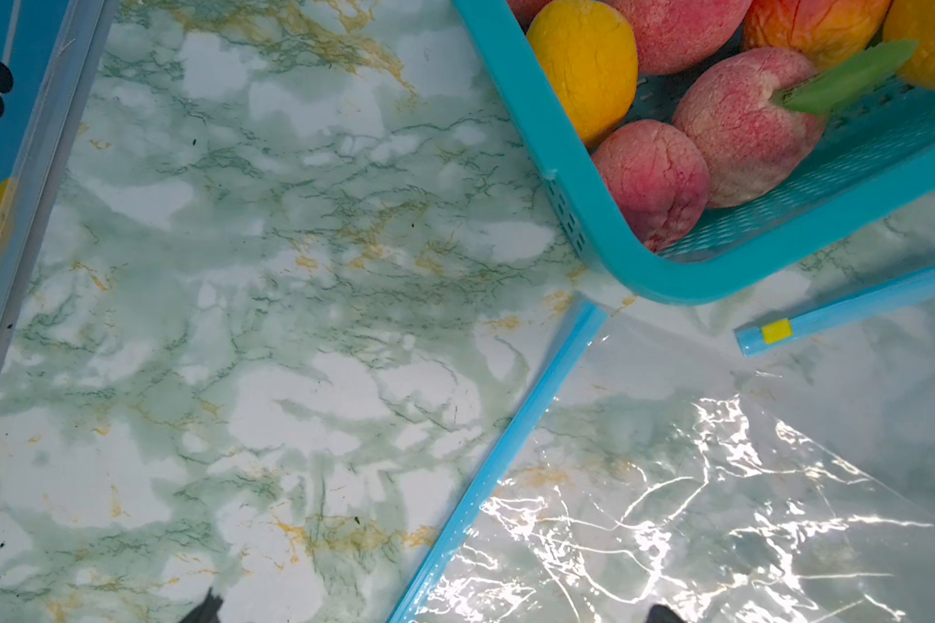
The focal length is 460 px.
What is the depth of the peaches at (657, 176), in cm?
20.9
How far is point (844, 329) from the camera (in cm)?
25.8
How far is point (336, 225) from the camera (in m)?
0.271
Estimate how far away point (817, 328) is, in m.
0.253
